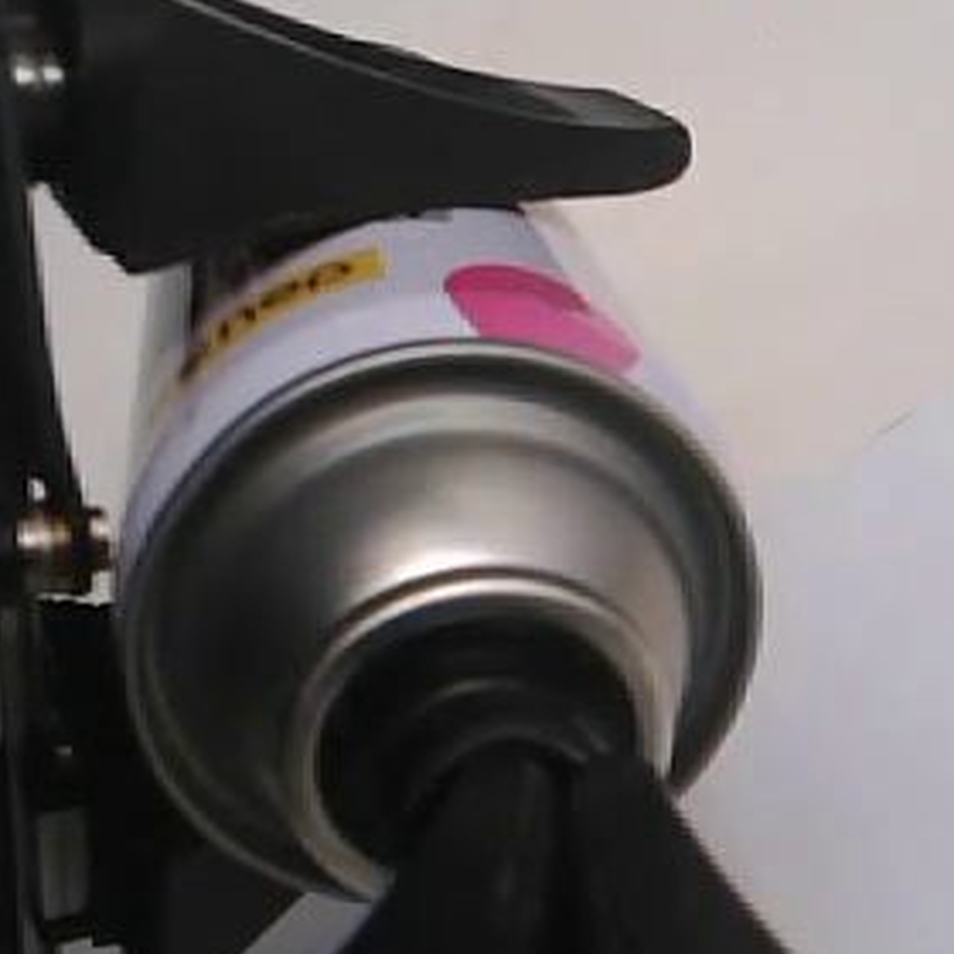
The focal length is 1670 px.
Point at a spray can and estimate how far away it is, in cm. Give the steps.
Pixel: (410, 444)
Opposite edges: (117, 623), (715, 474)
Size in the image = sqrt((715 - 117)^2 + (623 - 474)^2) = 616 px
Real size ≈ 5.4 cm
Depth = focal length * real size / size in the image = 1670 * 5.4 / 616 = 14.6 cm
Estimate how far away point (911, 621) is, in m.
0.284
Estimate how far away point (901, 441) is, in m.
0.310
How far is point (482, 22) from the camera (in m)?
0.458
